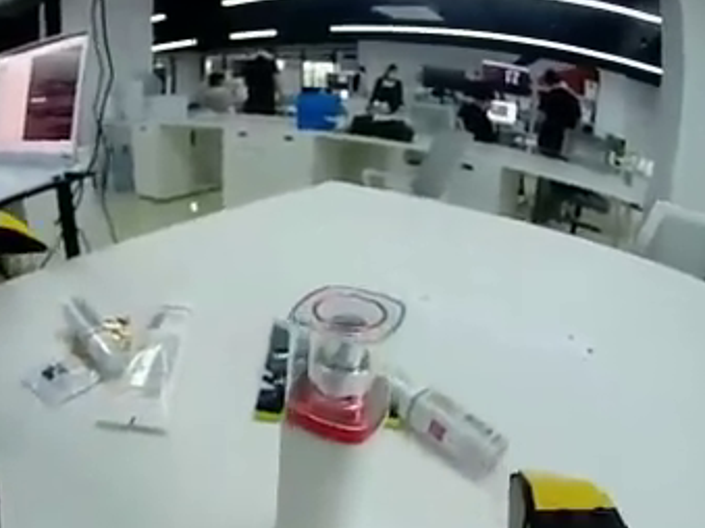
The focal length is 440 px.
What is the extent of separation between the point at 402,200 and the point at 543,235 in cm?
36.9

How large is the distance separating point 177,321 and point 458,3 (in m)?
5.29

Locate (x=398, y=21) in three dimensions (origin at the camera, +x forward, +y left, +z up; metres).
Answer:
(4.757, -0.689, 2.898)

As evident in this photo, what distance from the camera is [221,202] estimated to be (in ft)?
11.81

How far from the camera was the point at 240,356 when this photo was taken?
0.41m

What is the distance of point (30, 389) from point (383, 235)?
0.63m

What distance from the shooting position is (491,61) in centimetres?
462.8

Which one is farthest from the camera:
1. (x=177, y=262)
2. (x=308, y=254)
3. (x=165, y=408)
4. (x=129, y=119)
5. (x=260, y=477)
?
(x=129, y=119)

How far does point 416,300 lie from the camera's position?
572 millimetres

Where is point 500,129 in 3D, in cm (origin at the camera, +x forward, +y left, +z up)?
(440.6, -163.0, 141.6)

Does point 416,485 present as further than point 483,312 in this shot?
No

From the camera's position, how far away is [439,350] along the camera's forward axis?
462 millimetres

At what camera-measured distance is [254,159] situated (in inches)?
111.43

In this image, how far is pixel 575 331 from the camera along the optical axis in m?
0.53

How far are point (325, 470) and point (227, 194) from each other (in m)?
3.05

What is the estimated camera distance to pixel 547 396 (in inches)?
15.70

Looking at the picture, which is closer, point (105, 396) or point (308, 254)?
point (105, 396)
